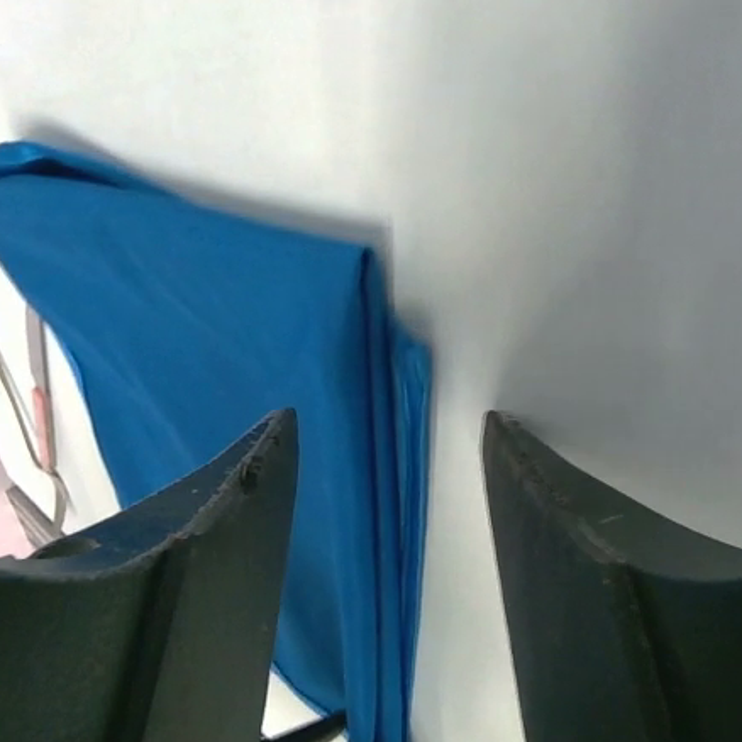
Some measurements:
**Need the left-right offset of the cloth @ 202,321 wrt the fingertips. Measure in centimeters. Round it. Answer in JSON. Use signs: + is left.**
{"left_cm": 6}

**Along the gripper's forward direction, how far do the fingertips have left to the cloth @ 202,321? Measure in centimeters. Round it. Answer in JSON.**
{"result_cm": 7}

